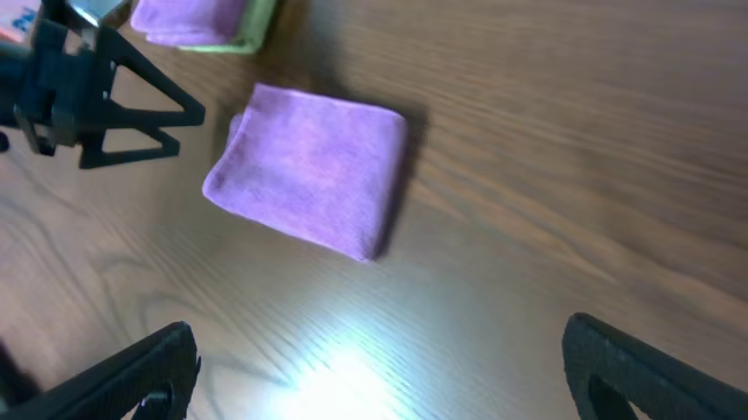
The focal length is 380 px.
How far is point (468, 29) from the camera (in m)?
0.320
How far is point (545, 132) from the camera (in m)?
0.275
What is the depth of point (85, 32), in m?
0.266
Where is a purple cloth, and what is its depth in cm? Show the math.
Pixel: (302, 175)
Edges: (285, 233), (334, 99)
Size in the image = √((334 - 285)² + (233 - 99)²) = 143 px
Physical size ≈ 11.3 cm
Distance = focal length × physical size / size in the image = 380 × 11.3 / 143 = 30.0 cm
